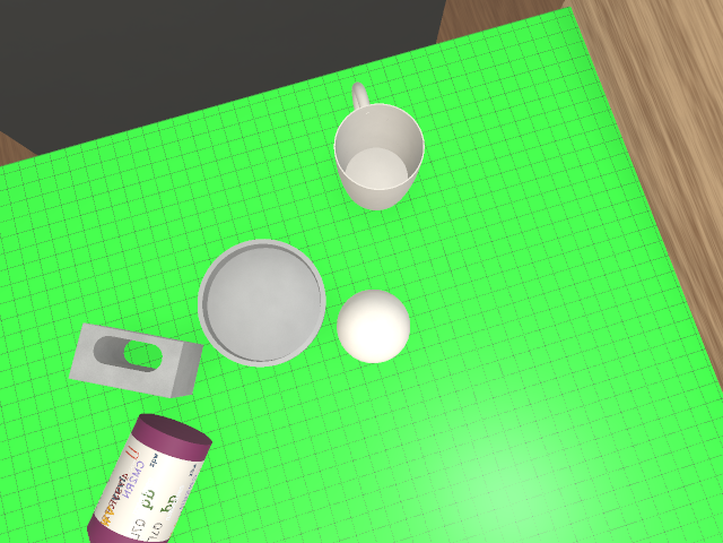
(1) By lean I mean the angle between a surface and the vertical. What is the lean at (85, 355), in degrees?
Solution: 90°
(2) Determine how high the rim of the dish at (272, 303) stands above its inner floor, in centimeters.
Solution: 1.4 centimetres
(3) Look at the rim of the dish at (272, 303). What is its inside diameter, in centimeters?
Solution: 11.1 centimetres
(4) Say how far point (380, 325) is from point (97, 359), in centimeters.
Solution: 24.2 centimetres
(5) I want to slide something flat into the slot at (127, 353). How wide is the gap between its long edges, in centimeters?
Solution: 2.4 centimetres
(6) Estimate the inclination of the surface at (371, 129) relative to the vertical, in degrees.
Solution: 4°
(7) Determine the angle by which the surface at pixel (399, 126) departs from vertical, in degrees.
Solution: 3°
